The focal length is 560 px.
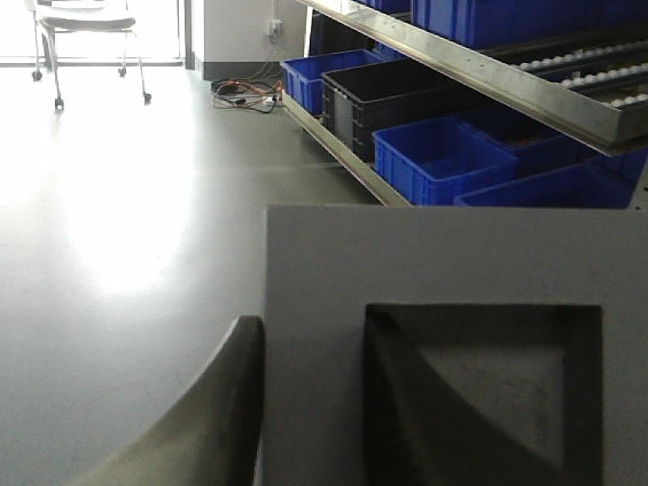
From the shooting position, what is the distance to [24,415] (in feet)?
4.37

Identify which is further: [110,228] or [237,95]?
[237,95]

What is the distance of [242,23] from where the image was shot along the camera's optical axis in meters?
3.43

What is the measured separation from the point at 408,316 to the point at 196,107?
316.1 centimetres

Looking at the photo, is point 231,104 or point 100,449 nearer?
point 100,449

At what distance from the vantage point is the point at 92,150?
2.53m

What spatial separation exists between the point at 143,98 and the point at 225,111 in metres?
0.48

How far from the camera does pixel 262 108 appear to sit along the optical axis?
10.343ft

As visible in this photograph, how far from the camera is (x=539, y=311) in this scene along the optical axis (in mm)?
133

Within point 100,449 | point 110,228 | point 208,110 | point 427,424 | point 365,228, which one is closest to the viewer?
point 427,424

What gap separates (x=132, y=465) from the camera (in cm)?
6.8

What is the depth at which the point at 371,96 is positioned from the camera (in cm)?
232.6

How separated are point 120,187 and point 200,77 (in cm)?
150.6

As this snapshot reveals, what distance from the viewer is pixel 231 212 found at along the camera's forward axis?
2.18m

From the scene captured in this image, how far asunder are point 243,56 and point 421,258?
3.67 metres

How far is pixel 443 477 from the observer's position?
6.8 cm

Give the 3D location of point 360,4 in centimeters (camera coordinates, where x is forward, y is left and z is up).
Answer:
(201.0, -13.2, 86.4)

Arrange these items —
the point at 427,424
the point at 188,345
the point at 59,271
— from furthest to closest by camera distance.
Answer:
1. the point at 59,271
2. the point at 188,345
3. the point at 427,424

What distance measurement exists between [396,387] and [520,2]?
165.6cm

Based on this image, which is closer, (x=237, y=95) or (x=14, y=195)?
(x=14, y=195)

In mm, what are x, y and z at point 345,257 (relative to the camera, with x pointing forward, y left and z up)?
(123, -5, -3)

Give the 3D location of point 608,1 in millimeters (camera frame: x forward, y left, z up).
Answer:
(1642, -827, 704)

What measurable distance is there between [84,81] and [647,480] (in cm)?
362.4
